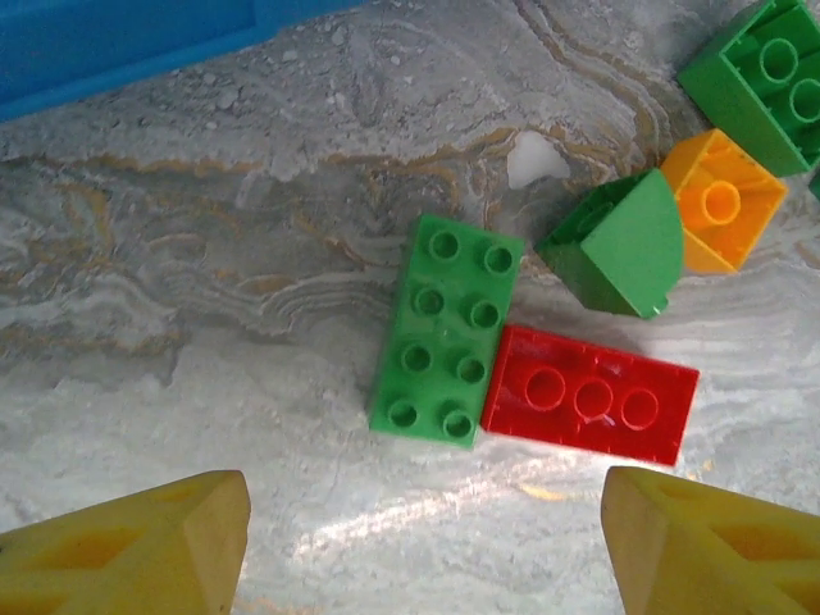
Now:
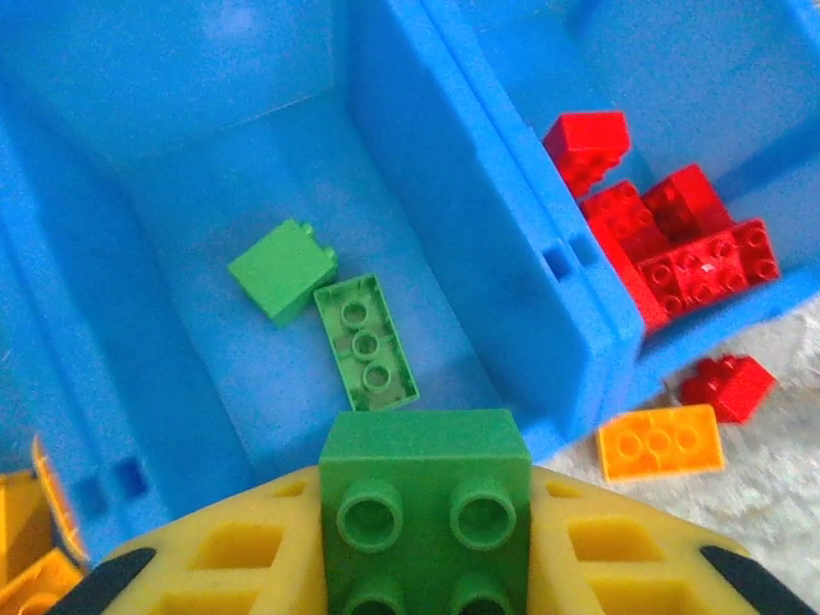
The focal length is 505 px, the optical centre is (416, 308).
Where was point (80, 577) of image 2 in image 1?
on the gripper
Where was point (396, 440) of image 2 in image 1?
moved
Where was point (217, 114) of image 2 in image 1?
out of view
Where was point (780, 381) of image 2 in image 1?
out of view
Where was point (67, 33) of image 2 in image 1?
out of view
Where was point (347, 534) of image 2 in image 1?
moved
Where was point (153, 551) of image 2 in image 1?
on the gripper
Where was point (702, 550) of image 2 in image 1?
on the gripper
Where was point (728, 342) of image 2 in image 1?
out of view
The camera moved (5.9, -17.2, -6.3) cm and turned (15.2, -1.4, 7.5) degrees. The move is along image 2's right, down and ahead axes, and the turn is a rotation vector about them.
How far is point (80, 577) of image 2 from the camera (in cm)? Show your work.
Match in image 1: it moves with the camera, so can't triangulate
Depth by eye ≈ 5.8 cm
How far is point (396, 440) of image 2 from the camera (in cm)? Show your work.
Match in image 1: it moved, so can't triangulate
Depth by eye ≈ 8.1 cm
